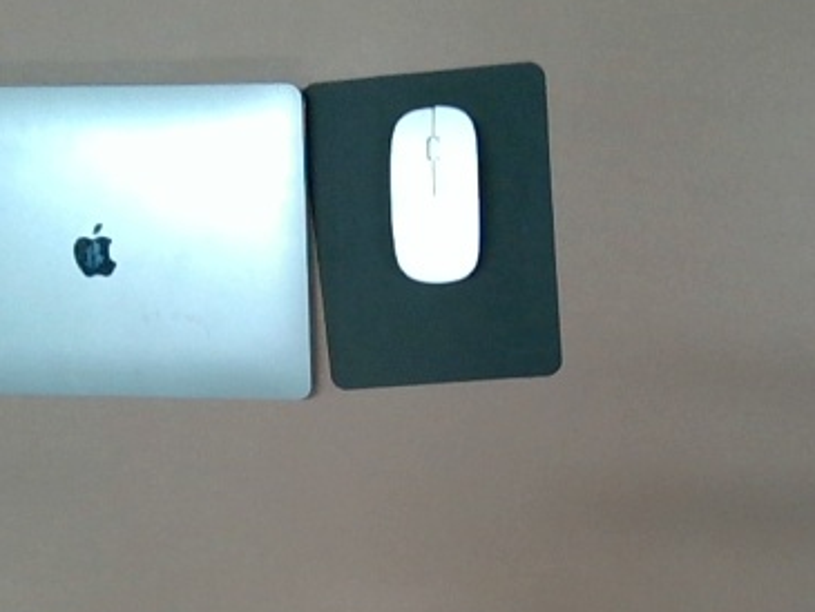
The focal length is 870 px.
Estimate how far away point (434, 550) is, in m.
0.642
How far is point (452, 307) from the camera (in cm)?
60.2
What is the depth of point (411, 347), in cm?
61.0
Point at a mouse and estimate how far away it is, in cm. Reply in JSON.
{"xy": [432, 141], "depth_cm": 57.4}
